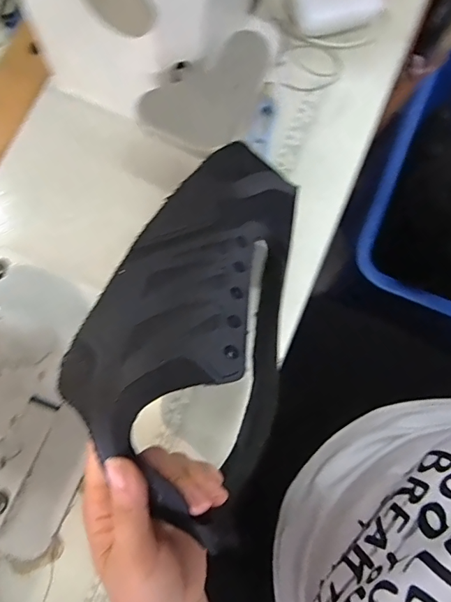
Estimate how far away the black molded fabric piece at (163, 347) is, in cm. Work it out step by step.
Edges: (257, 155), (150, 511)
True size ≈ 23.0 cm
Size in pixels = sqrt((257 - 150)^2 + (511 - 155)^2) = 372 px
Focal length ≈ 440 px
Distance from the camera = focal length * true size / size in pixels = 440 * 23.0 / 372 = 27.2 cm
